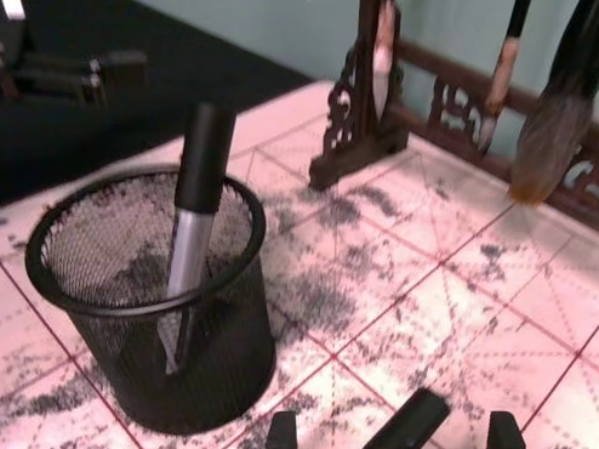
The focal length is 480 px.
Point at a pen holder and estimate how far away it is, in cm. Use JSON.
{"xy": [100, 248], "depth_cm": 22.3}
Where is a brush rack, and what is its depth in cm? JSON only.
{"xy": [598, 199], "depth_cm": 27.0}
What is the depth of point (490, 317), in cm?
29.2
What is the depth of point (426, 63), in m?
0.303
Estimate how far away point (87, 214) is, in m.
0.212
